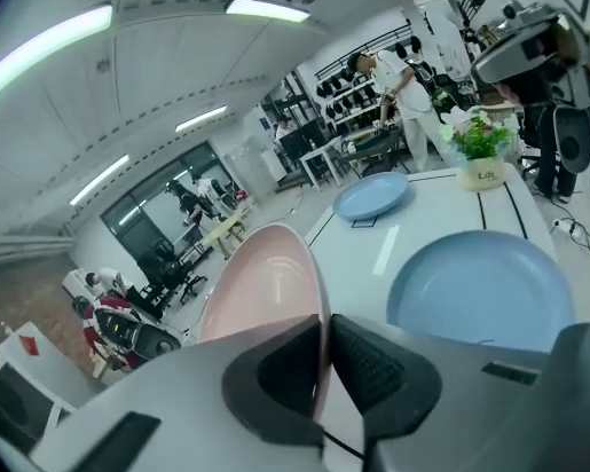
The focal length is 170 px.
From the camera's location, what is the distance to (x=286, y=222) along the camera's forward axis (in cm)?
304.4

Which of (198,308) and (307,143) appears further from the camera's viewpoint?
(307,143)

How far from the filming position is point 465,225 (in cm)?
24.2

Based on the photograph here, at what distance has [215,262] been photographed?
3.530 m

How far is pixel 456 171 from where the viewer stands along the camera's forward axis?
35.7cm

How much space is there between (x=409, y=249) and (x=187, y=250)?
498.5cm

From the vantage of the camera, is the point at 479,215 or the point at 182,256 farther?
the point at 182,256

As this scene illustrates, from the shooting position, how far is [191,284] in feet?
9.954

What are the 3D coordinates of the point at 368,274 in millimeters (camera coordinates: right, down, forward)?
(142, 77, 318)

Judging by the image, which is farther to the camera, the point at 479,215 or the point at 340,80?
the point at 340,80

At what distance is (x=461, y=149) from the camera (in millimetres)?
239

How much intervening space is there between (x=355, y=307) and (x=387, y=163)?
182.0cm

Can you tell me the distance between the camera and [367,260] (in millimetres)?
345

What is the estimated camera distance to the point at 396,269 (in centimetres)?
28.4

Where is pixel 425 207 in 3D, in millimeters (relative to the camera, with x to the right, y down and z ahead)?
(313, -68, 344)

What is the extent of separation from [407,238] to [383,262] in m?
0.077

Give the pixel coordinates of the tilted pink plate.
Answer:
(259, 289)

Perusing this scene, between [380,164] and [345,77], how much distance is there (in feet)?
6.096
